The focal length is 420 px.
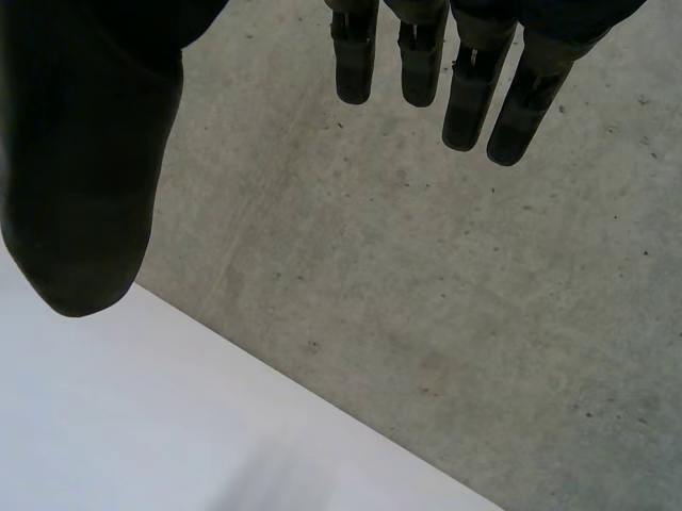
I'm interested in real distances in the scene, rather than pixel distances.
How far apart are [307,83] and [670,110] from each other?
0.537m

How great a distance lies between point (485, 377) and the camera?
2.209 feet

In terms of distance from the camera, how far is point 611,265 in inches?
24.51

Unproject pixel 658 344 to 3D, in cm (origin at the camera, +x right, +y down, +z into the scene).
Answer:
(47.8, 13.8, 61.9)

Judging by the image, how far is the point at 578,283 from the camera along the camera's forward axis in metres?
0.634

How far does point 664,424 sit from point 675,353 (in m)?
0.109

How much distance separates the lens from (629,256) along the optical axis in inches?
24.27

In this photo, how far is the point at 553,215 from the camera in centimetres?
63.2

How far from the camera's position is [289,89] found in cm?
69.5

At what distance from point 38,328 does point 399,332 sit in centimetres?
51.4

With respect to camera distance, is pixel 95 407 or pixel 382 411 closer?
pixel 95 407

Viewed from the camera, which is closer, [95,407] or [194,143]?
[95,407]

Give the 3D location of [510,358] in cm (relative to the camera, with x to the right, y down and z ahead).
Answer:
(27.5, 16.8, 66.3)

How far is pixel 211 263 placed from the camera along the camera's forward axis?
0.752 m

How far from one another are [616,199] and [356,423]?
536 millimetres

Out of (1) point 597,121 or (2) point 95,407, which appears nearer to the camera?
(2) point 95,407

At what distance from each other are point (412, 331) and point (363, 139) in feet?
1.058

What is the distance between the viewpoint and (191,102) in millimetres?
731

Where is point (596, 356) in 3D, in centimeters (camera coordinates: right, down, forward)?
(39.7, 16.0, 63.7)

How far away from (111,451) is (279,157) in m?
0.482

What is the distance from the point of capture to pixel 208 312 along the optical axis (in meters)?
0.761
